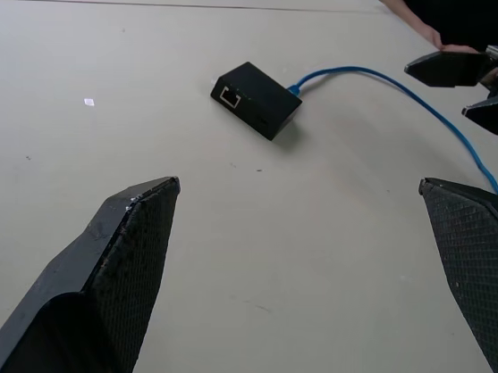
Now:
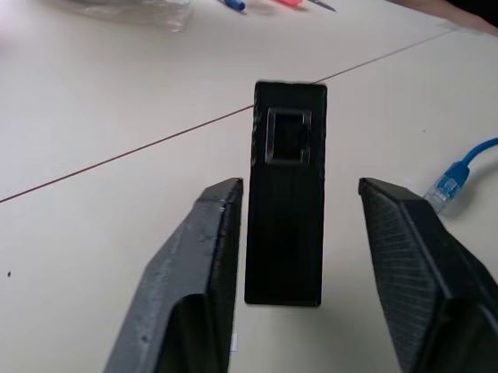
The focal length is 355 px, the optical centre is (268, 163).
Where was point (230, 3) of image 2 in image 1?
out of view
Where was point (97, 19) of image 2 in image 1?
out of view
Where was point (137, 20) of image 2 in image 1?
out of view
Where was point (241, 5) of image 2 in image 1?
out of view
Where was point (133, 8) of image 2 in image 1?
out of view
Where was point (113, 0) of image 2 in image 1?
out of view
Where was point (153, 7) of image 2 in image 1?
out of view
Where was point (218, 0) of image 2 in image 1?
out of view
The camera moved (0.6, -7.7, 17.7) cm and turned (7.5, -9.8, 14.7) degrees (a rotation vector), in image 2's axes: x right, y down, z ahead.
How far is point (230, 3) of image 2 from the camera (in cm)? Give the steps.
Match in image 1: out of view, so can't triangulate
Depth by eye ≈ 37.3 cm
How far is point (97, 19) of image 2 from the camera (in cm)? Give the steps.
Match in image 1: out of view, so can't triangulate
Depth by eye ≈ 28.9 cm
